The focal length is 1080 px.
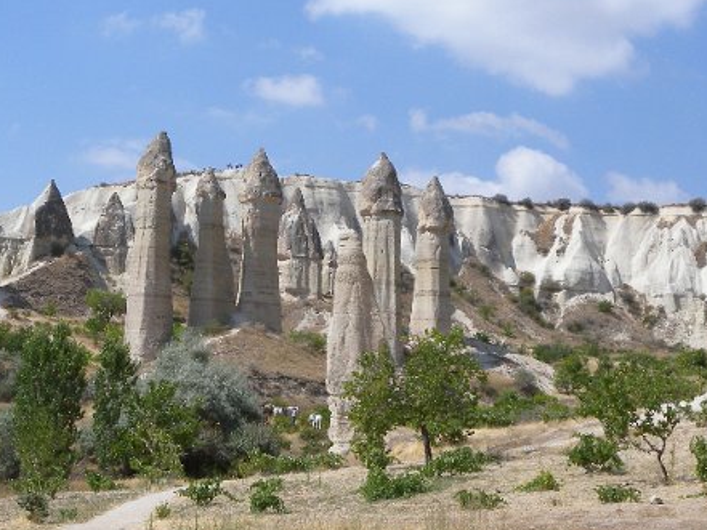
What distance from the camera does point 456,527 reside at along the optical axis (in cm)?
1359

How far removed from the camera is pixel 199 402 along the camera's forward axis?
3110 cm

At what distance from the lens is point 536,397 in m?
43.2

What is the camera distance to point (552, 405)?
34.0 meters

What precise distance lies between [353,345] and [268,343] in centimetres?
1744

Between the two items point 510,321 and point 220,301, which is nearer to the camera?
point 220,301

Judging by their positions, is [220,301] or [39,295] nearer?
[220,301]

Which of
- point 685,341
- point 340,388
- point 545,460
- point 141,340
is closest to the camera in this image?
point 545,460

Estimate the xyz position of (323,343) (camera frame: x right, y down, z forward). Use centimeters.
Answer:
(-141, 364, 5024)

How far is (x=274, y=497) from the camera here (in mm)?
17802

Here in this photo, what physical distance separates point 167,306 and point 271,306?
6.26m

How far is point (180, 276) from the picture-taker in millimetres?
64666

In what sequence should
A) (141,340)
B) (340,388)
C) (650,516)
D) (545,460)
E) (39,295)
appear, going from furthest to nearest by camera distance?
(39,295) → (141,340) → (340,388) → (545,460) → (650,516)

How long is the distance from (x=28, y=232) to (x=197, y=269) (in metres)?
26.5

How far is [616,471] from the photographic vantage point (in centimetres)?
1991

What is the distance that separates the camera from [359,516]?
16181 millimetres

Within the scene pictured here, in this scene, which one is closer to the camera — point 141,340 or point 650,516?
point 650,516

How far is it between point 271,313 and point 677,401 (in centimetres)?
2982

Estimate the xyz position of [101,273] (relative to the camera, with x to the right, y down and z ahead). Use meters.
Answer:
(-15.57, 0.45, 66.13)

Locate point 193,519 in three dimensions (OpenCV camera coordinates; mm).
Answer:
(-2649, 4231, 17592)

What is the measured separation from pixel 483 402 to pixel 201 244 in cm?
1371

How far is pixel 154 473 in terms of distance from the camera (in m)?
26.7

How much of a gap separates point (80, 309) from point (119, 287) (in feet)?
18.9
